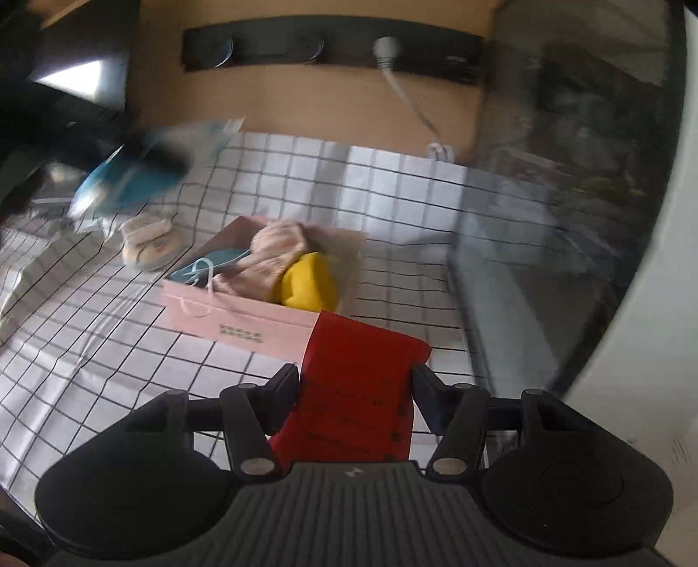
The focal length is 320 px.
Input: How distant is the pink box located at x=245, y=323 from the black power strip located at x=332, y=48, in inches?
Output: I'd say 16.3 inches.
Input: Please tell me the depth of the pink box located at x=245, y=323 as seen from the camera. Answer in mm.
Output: Approximately 298 millimetres.
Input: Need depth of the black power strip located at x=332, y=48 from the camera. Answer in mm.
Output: Roughly 375 millimetres from the viewpoint.
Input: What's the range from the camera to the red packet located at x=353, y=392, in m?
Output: Its depth is about 0.115 metres.
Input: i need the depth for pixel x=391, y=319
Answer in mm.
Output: I'd say 404 millimetres.
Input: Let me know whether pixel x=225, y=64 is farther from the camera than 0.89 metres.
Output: no
